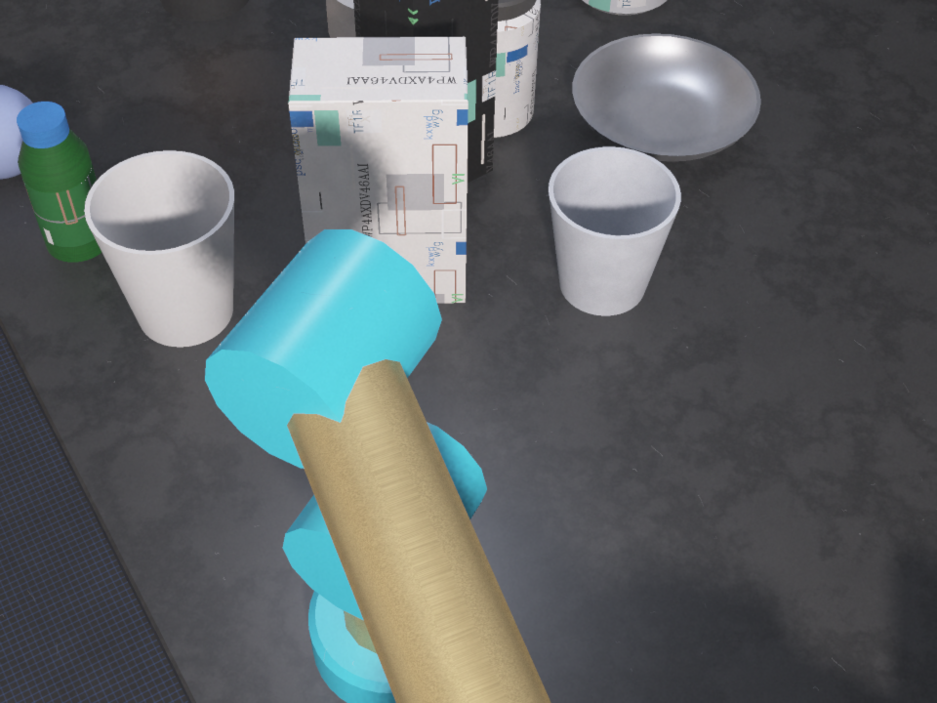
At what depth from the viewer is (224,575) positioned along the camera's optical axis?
2.459 feet

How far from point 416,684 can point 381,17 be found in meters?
0.506

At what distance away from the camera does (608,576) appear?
752mm

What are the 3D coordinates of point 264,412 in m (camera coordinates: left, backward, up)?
(0.083, -0.531, -0.025)

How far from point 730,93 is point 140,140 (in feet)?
1.470

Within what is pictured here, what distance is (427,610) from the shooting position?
1.555 feet

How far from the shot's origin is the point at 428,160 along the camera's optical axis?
2.565 feet

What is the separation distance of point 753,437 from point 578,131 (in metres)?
0.299

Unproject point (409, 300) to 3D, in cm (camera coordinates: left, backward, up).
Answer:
(2.4, -53.7, 2.1)

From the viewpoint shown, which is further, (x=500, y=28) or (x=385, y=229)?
(x=500, y=28)

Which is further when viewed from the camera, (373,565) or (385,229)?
(385,229)

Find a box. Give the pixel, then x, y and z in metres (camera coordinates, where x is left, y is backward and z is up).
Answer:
(386, 146), at (0.049, -0.773, 0.120)

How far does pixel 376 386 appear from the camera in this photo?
0.514 m

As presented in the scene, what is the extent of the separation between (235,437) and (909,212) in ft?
1.650

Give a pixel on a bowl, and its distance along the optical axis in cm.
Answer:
[666, 96], 101.5 cm

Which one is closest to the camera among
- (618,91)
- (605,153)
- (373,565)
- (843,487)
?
(373,565)

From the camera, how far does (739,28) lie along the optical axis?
1.076m

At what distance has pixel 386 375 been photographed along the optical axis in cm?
52.0

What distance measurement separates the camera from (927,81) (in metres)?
1.036
